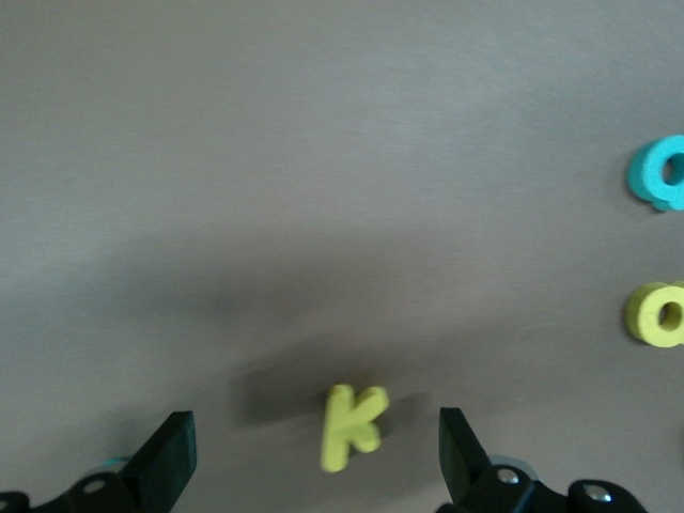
left or right for the yellow letter @ (350, 417)
right
